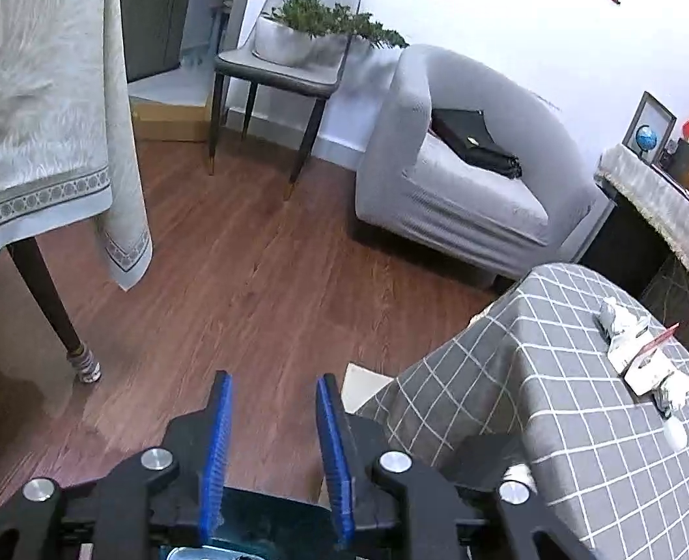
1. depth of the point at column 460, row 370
around 0.37 meters
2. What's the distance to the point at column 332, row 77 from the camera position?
around 1.24 meters
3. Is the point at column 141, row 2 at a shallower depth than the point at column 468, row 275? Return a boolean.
false
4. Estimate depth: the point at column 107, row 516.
around 0.05 meters
